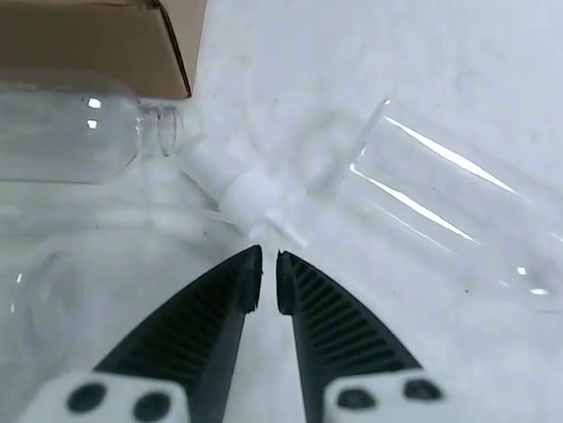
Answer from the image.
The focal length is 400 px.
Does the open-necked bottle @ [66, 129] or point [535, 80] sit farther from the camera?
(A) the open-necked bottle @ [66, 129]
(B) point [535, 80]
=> (B)
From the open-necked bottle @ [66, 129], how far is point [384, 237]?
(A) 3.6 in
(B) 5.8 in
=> (B)
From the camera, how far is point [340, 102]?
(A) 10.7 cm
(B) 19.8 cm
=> (B)
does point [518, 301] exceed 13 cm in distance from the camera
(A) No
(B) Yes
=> (B)
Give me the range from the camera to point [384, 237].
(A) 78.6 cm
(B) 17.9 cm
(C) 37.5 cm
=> (B)
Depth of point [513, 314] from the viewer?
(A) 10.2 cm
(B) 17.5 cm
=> (B)
